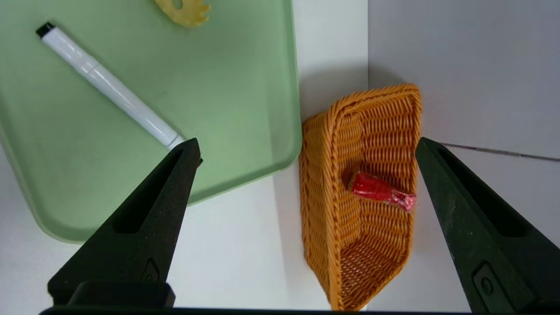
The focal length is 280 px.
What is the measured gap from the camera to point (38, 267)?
0.220 meters

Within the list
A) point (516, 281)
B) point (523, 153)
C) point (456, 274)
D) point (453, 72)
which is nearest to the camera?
point (516, 281)

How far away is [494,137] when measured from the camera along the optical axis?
34.1 centimetres

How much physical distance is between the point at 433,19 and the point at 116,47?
360mm

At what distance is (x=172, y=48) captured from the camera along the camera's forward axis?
253mm

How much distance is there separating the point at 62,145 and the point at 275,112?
0.684 ft

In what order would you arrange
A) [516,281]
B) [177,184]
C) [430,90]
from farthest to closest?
[430,90]
[177,184]
[516,281]

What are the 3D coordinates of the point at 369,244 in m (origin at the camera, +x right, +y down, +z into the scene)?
(0.148, 0.145, 0.483)

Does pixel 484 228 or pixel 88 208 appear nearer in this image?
pixel 484 228

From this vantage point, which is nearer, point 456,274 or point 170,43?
point 170,43

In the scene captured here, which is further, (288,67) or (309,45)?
(309,45)

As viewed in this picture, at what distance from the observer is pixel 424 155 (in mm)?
110

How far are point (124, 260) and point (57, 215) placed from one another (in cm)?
21.0

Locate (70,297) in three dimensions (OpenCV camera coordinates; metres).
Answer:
(-0.044, 0.029, 0.059)

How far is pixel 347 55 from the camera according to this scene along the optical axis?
0.411m

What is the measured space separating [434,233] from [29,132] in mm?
498

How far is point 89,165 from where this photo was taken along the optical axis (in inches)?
8.96

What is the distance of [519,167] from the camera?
0.330 metres

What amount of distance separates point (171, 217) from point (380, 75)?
0.418 meters

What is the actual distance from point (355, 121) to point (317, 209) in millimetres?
155

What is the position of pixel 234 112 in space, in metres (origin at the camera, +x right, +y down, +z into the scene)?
(-0.051, -0.050, 0.304)

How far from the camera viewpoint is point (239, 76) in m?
0.300

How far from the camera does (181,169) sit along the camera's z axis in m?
0.098
